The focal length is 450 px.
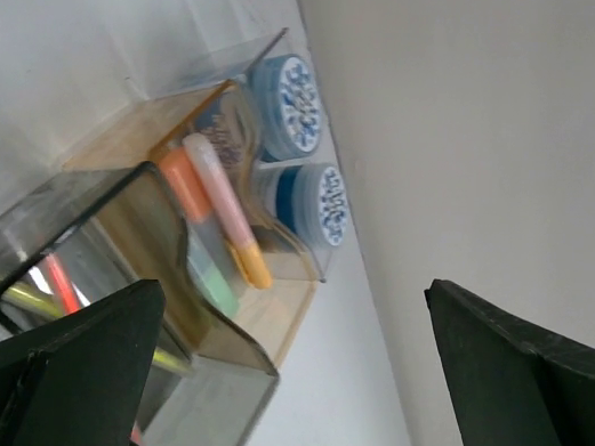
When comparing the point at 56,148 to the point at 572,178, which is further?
the point at 572,178

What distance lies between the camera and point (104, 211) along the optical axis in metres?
0.223

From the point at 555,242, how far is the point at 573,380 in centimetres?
49.4

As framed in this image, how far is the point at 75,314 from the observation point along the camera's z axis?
111 mm

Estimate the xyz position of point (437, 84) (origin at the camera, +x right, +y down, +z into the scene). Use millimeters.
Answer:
(143, -140, 453)

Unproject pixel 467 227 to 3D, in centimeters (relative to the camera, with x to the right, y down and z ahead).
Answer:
(20.5, 0.6, 53.1)

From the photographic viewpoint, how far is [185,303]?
0.265 metres

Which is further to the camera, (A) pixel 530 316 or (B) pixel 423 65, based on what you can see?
(A) pixel 530 316

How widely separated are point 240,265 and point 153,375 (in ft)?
0.287

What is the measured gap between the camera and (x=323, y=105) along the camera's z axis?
0.516 meters

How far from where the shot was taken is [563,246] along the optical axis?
1.614 feet

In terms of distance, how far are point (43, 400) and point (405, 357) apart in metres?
0.691

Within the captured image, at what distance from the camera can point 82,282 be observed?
0.228 m

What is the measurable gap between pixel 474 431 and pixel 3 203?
0.674 ft

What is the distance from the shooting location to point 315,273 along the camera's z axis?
316mm

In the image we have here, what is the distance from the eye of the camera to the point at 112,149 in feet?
0.698

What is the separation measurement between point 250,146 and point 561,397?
223mm

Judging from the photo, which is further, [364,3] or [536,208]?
[536,208]

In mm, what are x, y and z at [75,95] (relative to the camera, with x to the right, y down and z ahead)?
(-112, -65, 232)

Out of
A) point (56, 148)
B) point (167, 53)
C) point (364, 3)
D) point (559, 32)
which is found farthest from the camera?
point (364, 3)

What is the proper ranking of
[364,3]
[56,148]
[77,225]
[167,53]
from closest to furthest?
[77,225] → [56,148] → [167,53] → [364,3]

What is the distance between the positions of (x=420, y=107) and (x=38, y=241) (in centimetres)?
40.8

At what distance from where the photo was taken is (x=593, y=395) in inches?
2.43
